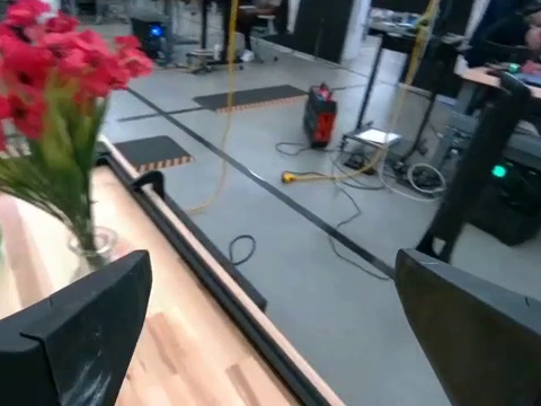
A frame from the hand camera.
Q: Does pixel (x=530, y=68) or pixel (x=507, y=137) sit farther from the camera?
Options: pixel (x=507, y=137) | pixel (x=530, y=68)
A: pixel (x=530, y=68)
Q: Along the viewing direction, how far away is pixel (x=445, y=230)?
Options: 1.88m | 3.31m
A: 1.88m
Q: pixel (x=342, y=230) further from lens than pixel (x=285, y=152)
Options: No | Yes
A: No
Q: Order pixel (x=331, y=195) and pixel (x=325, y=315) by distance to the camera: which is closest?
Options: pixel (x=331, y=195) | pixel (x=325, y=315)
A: pixel (x=325, y=315)
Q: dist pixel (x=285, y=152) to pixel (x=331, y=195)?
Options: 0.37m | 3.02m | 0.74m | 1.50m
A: 0.74m
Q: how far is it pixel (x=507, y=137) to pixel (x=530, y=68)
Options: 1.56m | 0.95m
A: 1.56m
